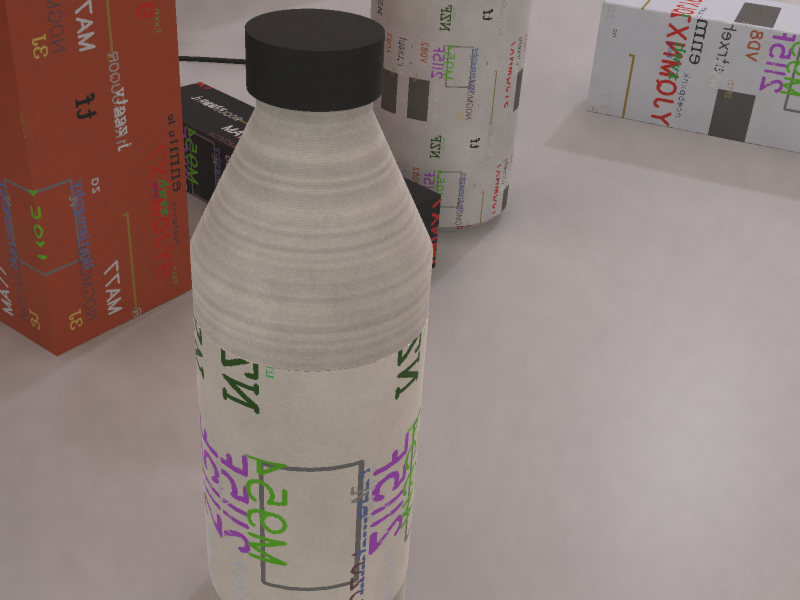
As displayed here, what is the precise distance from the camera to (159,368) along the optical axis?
40.2 centimetres

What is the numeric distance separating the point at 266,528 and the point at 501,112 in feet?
0.926

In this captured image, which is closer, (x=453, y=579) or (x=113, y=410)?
(x=453, y=579)

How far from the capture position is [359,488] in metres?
0.254

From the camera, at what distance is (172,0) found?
385 mm

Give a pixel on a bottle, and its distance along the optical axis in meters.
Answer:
(310, 326), 0.225 meters

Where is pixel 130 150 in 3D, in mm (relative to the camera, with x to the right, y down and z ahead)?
(-104, -58, 395)

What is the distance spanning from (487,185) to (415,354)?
0.873 ft

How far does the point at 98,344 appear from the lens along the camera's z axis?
1.355 feet

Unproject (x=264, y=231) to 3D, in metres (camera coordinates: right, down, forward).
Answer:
(-0.029, -0.015, 0.222)

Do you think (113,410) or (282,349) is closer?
(282,349)

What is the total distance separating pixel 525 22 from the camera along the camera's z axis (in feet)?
1.552

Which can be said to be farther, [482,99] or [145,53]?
[482,99]

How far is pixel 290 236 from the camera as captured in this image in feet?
0.723

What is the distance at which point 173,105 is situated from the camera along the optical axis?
404mm

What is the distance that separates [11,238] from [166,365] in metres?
0.076

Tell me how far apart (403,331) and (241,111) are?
32.2cm

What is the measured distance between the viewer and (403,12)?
1.499 ft
